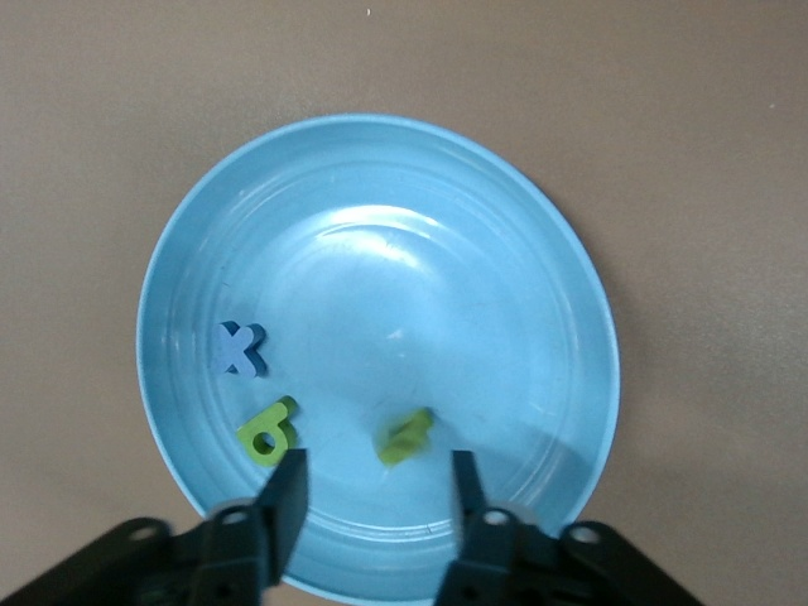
Which vertical direction in the frame moves the gripper toward the blue letter at (236, 347)? Answer: up
So in this frame, is the gripper off to the left or the right of the blue letter at (236, 347)? Answer: right
Gripper fingertips to the green letter at (268, 433), straight line: more than 0.041 m? Answer: yes
would the gripper's fingertips end up short of the blue letter at (236, 347) after going 0.04 m forward? Answer: yes
